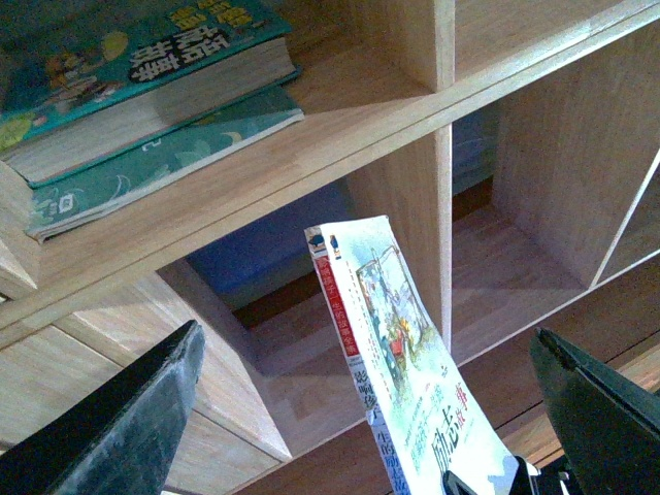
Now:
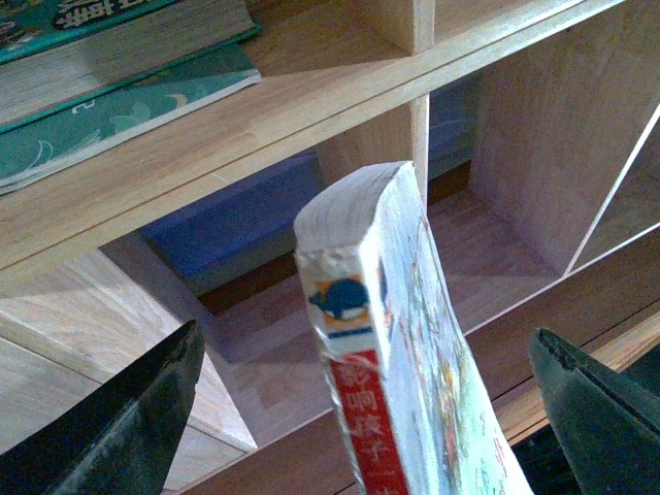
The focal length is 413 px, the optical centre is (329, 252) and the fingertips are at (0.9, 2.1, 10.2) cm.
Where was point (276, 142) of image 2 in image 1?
[319, 171]
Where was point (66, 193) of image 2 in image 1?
[143, 219]
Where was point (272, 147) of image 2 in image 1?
[315, 176]
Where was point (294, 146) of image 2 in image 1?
[333, 174]
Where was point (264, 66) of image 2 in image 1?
[305, 105]
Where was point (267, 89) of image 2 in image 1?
[310, 125]
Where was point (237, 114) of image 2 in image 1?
[285, 148]
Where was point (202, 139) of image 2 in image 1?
[256, 170]
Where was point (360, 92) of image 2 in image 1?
[390, 125]
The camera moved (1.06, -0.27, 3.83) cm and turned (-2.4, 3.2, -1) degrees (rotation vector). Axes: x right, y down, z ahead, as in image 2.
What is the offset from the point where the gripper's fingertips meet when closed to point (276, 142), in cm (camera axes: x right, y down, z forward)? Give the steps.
Same point in image 1: (319, 171)
Lens distortion: small
With the camera's turn undone = (319, 171) rotated by (2.4, -3.2, 1) degrees = (297, 152)
Disparity in x = 297 - 276 = 21 px
Pixels from centre = 297 - 329 = -32 px
Depth = (focal length * move right - pixels from centre * move ahead) / disparity = (413 * 1.06 - (-32) * 3.83) / 21 = (437.78 - (-122.56)) / 21 = 560.34 / 21 = 26.7 cm
Right of the camera = (x - centre x) * depth / focal length = (276 - 329) * 26.7 / 413 = -3.4 cm
Down from the camera = (y - centre y) * depth / focal length = (142 - 252) * 26.7 / 413 = -7.1 cm
From the fingertips = (right, down, depth) - fingertips = (-3.4, -7.1, 26.7) - (0.9, 2.1, 10.2) = (-4.3, -9.2, 16.5) cm
Is that point where the fingertips would close? no
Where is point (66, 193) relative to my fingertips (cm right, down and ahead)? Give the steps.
Same point in image 1: (143, 219)
Lens distortion: small
With the camera's turn undone = (143, 219) rotated by (2.4, -3.2, 1) degrees = (114, 197)
Disparity in x = 114 - 66 = 48 px
Pixels from centre = 114 - 329 = -215 px
Depth = (focal length * move right - pixels from centre * move ahead) / disparity = (413 * 1.06 - (-215) * 3.83) / 48 = (437.78 - (-823.45)) / 48 = 1261.23 / 48 = 26.3 cm
Right of the camera: about -17.0 cm
Down from the camera: about -3.8 cm
From the fingertips = (right, down, depth) - fingertips = (-17.0, -3.8, 26.3) - (0.9, 2.1, 10.2) = (-17.9, -5.9, 16.1) cm
Is that point where the fingertips would close? no
